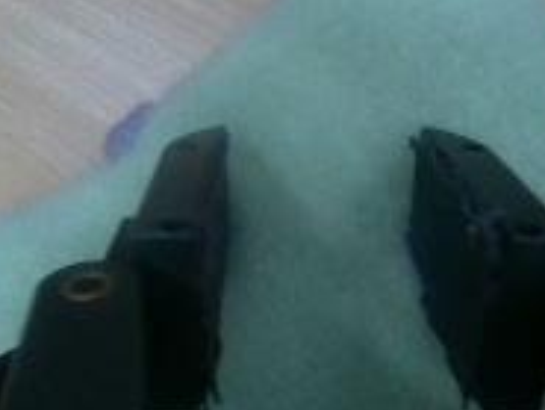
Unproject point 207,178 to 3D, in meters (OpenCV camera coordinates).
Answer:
(-0.009, -0.004, 0.084)

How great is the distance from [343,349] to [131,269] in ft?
0.117

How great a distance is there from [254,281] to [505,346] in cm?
3.7

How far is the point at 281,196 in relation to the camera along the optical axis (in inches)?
3.97

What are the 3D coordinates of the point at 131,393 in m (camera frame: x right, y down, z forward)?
(-0.012, 0.016, 0.056)

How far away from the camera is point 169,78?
5.01 inches

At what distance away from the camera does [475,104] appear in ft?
0.345

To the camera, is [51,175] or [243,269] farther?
[51,175]

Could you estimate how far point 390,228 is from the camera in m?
0.099

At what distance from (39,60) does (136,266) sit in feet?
0.248

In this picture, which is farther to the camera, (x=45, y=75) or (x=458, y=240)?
(x=45, y=75)

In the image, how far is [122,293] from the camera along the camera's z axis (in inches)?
2.69

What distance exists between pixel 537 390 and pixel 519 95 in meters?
0.050

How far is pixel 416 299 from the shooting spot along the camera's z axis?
95 mm

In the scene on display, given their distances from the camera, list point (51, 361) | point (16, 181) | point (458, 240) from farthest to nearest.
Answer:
point (16, 181) → point (458, 240) → point (51, 361)

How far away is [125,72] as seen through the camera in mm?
129

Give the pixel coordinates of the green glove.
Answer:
(387, 54)

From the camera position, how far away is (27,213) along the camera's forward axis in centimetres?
10.1
